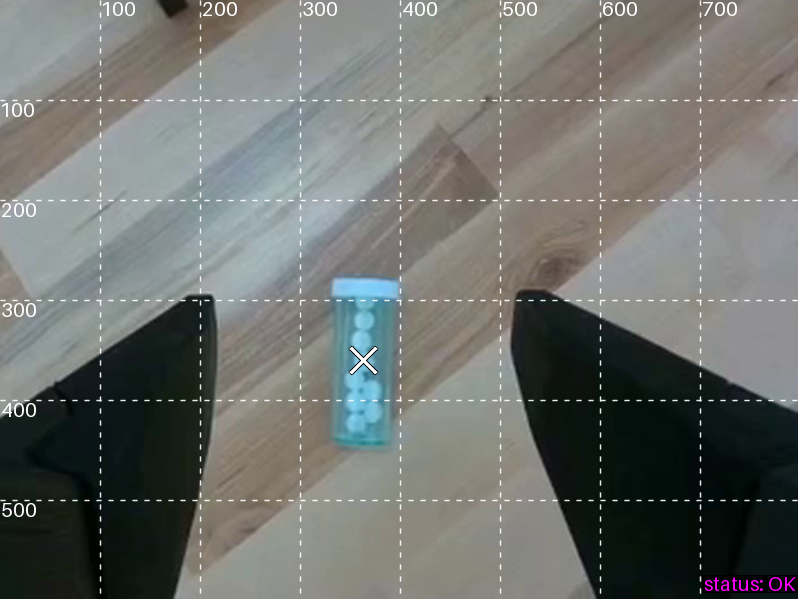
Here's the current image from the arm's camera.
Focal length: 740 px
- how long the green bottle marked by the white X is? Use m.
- ~0.066 metres.
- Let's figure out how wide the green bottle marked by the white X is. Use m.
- ~0.025 metres.
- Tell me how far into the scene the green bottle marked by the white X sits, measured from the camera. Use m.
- ~0.284 metres.
